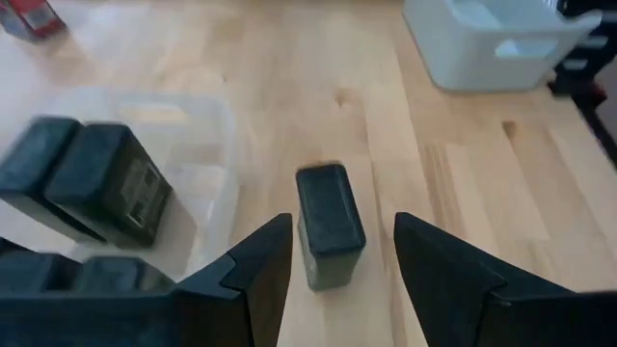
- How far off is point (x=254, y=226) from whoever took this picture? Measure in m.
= 0.256
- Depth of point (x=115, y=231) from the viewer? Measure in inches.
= 8.1
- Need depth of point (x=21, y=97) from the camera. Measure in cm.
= 32.9
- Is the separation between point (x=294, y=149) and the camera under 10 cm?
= No
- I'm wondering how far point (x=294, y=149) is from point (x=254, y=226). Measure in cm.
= 8.4
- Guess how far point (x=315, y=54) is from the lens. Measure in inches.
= 14.8
